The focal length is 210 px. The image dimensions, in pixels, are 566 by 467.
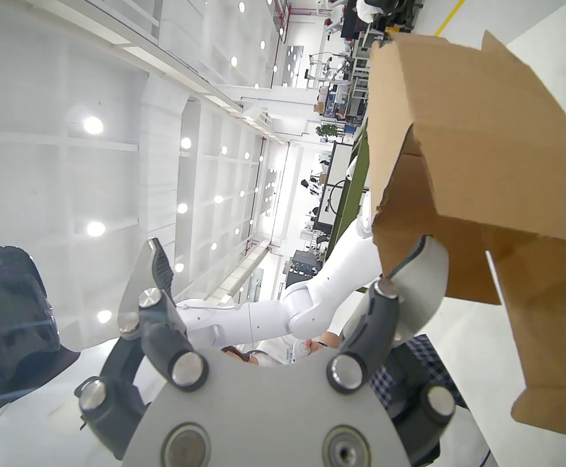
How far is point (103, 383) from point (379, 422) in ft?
0.275

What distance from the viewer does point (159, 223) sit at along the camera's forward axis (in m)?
4.386

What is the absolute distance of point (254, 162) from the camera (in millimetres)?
7026

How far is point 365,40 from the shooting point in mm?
2162

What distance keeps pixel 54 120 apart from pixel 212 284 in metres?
4.636

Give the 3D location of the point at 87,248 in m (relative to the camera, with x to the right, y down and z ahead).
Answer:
(-3.058, 0.412, 3.267)

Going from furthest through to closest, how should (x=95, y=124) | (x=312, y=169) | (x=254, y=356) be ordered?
(x=312, y=169), (x=95, y=124), (x=254, y=356)

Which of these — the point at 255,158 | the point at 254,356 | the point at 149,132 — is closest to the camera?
the point at 254,356

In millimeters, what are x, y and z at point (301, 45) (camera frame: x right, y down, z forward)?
(627, -4512, 5114)

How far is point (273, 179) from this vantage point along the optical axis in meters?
7.128

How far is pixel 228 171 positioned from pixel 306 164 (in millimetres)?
2245

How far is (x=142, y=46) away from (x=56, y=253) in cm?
343.9

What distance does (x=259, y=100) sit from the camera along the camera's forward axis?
4957 millimetres

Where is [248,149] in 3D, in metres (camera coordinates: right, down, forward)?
(-0.903, -2.330, 6.602)

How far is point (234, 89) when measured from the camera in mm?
4905

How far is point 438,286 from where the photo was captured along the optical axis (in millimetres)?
76

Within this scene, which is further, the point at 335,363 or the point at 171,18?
the point at 171,18

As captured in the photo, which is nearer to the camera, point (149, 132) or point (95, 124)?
point (95, 124)

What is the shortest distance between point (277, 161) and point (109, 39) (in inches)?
188.29

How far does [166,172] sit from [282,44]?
464.2 centimetres

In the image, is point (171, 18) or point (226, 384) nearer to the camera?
point (226, 384)

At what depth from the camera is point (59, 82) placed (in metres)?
2.747

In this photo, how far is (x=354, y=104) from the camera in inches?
135.85
